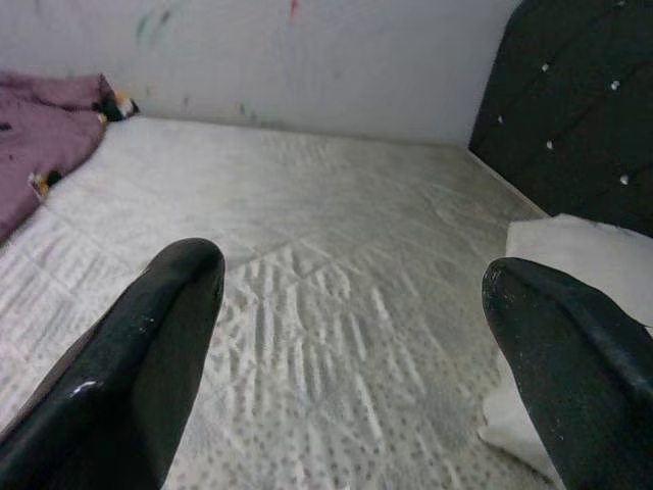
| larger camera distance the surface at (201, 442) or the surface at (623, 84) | surface at (623, 84) |
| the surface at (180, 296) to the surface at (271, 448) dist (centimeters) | 43.6 |
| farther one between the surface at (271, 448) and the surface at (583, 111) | surface at (583, 111) |
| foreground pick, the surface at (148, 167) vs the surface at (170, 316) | surface at (170, 316) |
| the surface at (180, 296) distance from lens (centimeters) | 7.4 |
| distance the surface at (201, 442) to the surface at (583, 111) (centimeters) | 108.6 |
